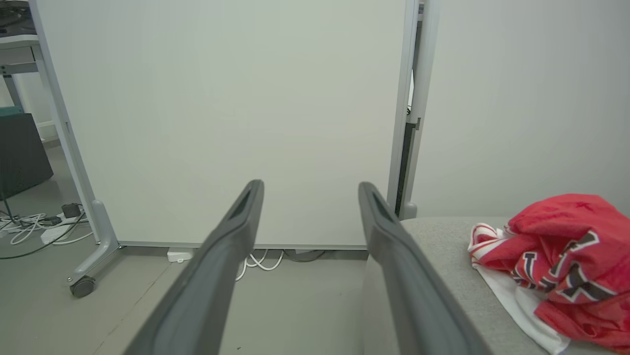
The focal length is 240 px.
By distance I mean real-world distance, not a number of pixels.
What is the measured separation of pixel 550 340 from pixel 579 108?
69.8 cm

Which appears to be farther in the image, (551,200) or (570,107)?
(570,107)

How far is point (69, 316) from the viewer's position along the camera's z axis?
0.655 metres

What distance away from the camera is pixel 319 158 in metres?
0.701

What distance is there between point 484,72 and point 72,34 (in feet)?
3.537

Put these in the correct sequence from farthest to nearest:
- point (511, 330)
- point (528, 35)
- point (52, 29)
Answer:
point (52, 29)
point (528, 35)
point (511, 330)

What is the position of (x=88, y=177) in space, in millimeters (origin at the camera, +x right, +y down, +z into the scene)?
(-731, 3, 766)

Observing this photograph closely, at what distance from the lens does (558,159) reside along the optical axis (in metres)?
0.653

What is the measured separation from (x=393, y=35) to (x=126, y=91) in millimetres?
726

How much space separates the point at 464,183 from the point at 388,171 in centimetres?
23.1

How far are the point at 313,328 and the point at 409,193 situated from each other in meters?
0.466

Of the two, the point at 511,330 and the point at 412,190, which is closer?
the point at 511,330

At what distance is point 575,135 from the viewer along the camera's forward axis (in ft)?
2.045

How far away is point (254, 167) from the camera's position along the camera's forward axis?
72.2cm

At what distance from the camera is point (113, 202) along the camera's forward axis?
2.611 feet

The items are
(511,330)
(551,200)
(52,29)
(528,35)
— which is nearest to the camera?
(511,330)

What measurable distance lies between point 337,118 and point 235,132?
0.957 ft

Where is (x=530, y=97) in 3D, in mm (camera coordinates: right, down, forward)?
(564, -204, 597)

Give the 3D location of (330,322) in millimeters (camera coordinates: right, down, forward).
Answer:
(48, 390, 643)

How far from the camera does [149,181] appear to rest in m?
0.758

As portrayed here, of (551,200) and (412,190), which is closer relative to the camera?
(551,200)

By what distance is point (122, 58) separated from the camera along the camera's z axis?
2.050 feet

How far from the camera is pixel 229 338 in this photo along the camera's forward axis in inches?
23.20
